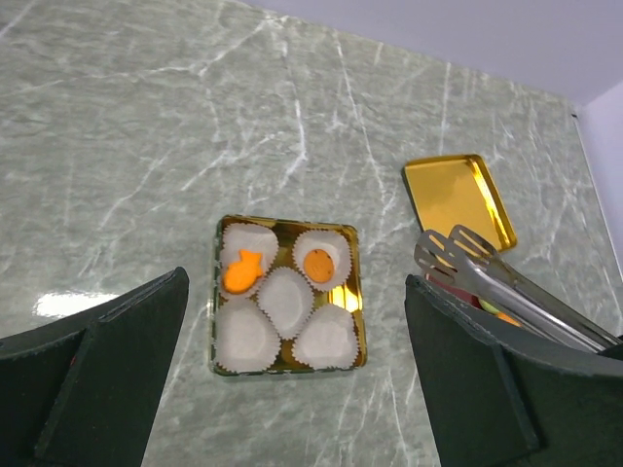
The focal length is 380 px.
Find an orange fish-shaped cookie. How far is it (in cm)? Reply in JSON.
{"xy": [245, 271], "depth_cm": 43.9}
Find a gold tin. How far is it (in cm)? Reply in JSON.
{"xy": [451, 189], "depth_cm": 62.5}
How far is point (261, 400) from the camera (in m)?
0.42
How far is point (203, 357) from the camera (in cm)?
41.7
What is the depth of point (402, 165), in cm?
60.5
